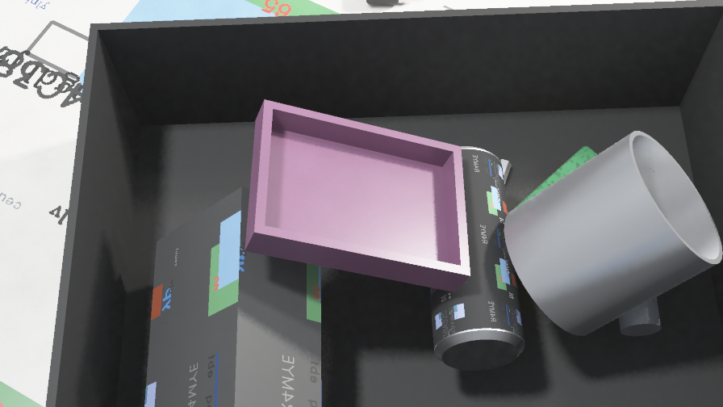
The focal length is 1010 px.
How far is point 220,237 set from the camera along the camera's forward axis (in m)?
0.590

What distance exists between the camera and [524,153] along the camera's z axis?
716 millimetres

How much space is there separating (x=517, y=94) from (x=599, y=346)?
183mm

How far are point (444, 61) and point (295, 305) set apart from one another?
0.200m

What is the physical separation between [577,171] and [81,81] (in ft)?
1.264

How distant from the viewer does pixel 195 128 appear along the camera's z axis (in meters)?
0.734

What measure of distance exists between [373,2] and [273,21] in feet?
0.531

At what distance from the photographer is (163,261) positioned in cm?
63.8

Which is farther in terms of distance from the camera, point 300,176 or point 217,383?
point 300,176

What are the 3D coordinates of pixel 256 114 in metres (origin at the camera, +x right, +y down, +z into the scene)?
(-0.075, -0.064, 0.726)

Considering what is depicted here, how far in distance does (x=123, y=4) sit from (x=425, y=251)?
13.88 inches

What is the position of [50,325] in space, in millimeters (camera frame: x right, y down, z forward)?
(-207, 81, 674)

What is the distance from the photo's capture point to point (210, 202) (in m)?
0.708

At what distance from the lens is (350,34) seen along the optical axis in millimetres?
642

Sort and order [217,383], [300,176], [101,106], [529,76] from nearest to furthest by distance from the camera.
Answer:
[217,383] → [300,176] → [101,106] → [529,76]

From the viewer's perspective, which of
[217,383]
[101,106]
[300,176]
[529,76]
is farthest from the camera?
[529,76]

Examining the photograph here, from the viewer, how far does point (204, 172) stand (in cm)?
71.8

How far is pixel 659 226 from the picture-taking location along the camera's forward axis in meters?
0.533

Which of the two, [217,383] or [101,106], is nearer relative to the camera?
[217,383]

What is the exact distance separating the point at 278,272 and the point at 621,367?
0.761 feet

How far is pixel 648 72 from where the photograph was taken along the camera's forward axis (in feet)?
2.260

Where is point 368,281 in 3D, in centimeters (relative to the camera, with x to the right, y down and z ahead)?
(0.5, 5.2, 67.7)
